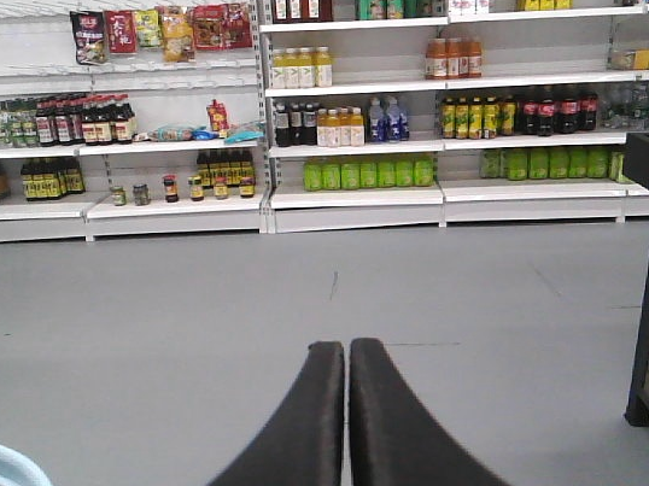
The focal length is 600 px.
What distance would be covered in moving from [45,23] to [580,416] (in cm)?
313.5

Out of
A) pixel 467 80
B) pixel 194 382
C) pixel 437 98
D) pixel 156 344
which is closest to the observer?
pixel 194 382

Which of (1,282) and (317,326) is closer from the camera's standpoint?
(317,326)

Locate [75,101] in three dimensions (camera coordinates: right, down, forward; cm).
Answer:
(-129.0, -73.3, 314.0)

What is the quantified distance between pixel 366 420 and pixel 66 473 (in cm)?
166.4

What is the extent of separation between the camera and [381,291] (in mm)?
2411

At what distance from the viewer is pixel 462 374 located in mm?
1825

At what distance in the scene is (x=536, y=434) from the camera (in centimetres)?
154.7

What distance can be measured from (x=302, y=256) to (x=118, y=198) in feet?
3.62

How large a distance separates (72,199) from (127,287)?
106.6 centimetres

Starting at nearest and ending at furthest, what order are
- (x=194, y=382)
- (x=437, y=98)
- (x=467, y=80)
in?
(x=194, y=382), (x=467, y=80), (x=437, y=98)

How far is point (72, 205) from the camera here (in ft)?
10.67

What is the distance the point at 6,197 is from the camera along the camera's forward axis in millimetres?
3442

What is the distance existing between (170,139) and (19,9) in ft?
3.39

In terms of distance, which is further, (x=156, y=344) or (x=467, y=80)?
(x=467, y=80)

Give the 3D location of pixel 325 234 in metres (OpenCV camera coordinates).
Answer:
(0.001, -0.043, 3.066)

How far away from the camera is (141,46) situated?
3182 millimetres

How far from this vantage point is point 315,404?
3.57 inches

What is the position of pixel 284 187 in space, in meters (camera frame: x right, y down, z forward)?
(-0.230, -0.313, 3.364)

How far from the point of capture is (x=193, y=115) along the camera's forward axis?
3327 mm

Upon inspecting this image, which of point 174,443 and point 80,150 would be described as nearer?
point 174,443

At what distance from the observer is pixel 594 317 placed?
82.78 inches

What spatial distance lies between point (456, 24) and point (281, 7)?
0.92 m
